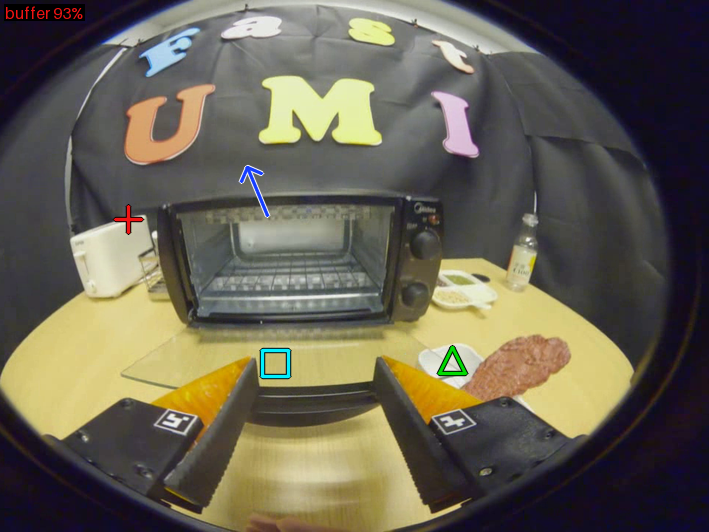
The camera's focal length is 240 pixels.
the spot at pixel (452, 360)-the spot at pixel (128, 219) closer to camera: The spot at pixel (452, 360).
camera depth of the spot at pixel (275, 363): 24.0 centimeters.
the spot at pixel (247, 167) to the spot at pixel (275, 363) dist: 56.9 centimeters.
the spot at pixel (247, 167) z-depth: 54.5 centimeters.
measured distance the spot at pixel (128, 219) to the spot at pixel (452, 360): 68.6 centimeters.
